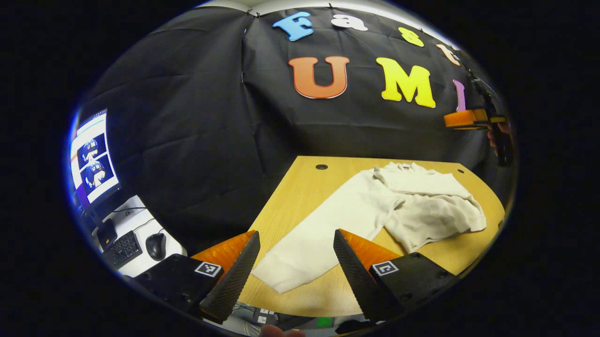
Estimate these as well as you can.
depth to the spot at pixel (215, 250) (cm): 9
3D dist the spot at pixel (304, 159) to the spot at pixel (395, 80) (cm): 71
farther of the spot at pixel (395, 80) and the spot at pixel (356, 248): spot at pixel (395, 80)
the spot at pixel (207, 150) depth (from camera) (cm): 59
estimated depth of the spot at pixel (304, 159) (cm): 72
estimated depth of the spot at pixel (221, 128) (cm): 62
